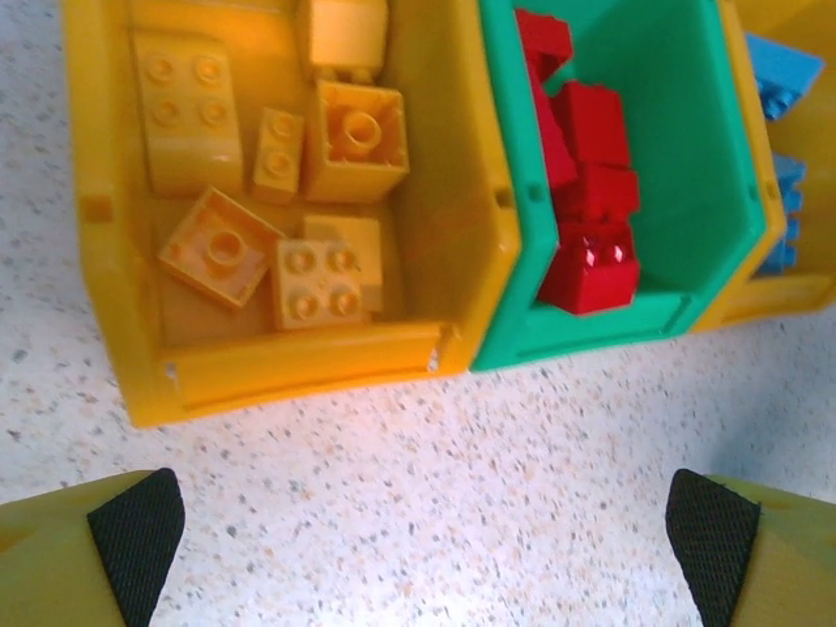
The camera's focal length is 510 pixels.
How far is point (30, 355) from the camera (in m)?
0.174
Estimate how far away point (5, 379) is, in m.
0.171
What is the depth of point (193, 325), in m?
0.192
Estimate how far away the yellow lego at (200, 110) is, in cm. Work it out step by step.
Actual size: about 3.1 cm
Opposite edges: (144, 117), (234, 106)
Size in pixels = sqrt((234 - 144)^2 + (117 - 106)^2) = 91 px
Depth = focal length * actual size / size in pixels = 510 * 3.1 / 91 = 17.4 cm
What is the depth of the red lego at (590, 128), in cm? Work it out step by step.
Actual size: about 3.8 cm
Opposite edges: (584, 85), (595, 162)
Size in pixels = sqrt((595 - 584)^2 + (162 - 85)^2) = 78 px
Depth = focal length * actual size / size in pixels = 510 * 3.8 / 78 = 24.8 cm
